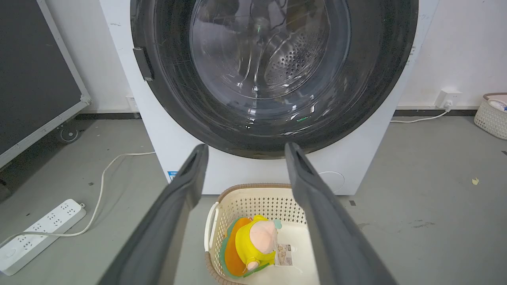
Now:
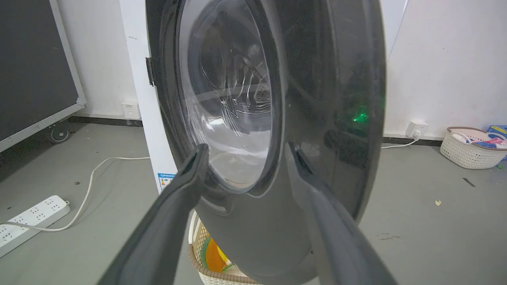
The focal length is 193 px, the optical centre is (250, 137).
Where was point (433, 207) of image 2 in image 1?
[469, 186]
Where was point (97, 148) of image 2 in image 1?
[107, 145]
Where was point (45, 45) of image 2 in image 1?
[37, 43]
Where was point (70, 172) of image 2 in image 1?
[83, 173]
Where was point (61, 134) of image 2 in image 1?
[70, 134]
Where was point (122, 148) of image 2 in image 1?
[132, 143]
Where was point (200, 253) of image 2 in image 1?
[218, 257]
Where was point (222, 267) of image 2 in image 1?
[242, 272]
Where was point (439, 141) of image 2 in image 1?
[474, 111]
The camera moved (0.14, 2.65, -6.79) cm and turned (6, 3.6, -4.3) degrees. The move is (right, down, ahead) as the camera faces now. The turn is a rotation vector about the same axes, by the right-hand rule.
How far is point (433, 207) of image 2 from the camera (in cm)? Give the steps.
Match in image 1: (469, 186)
Lens distortion: too large to triangulate
Depth ≈ 74.1 cm
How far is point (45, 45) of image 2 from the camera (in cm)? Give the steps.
Match in image 1: (37, 43)
Lens distortion: too large to triangulate
Depth ≈ 80.3 cm
